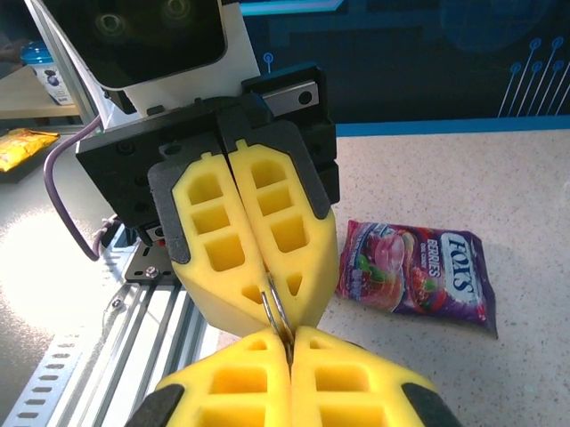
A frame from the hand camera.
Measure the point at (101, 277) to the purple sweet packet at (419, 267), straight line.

about 36.8 centimetres

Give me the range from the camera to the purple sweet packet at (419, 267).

about 36.7 centimetres

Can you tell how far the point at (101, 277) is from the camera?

about 42.0 centimetres

